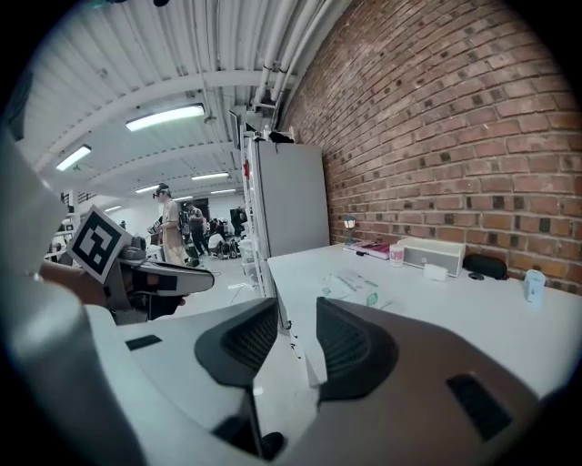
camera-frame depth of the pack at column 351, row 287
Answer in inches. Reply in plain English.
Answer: The pack at column 351, row 287 lies at roughly 12.1 inches from the camera.
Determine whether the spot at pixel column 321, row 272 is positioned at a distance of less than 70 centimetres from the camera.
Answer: yes
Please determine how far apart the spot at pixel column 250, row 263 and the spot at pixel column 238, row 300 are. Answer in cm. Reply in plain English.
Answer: A straight line from the spot at pixel column 250, row 263 to the spot at pixel column 238, row 300 would be 53.1 centimetres long.
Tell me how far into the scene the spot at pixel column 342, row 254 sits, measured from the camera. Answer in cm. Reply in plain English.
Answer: Relative to the camera, the spot at pixel column 342, row 254 sits at a depth of 67.8 centimetres.
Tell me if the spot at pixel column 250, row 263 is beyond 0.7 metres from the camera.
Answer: yes
